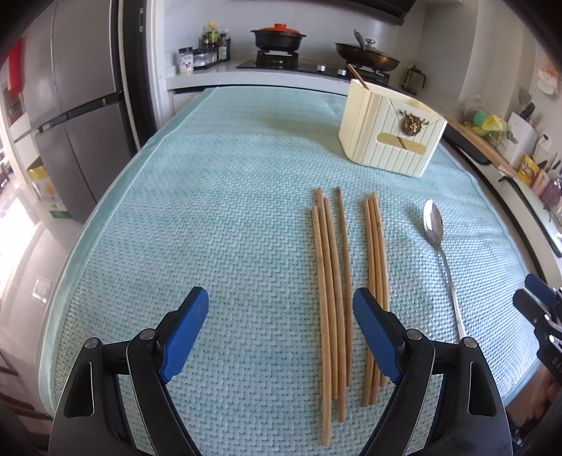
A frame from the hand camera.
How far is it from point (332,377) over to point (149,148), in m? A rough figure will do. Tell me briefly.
The distance separating point (332,377) and point (149,148) is roughly 0.42 m.
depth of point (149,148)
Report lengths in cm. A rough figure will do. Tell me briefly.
The distance from the camera to point (149,148) is 32 cm.
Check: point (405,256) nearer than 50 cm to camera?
Yep
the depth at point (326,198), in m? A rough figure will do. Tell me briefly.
The camera sees point (326,198) at a depth of 0.26 m.
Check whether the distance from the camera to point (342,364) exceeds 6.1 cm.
Yep
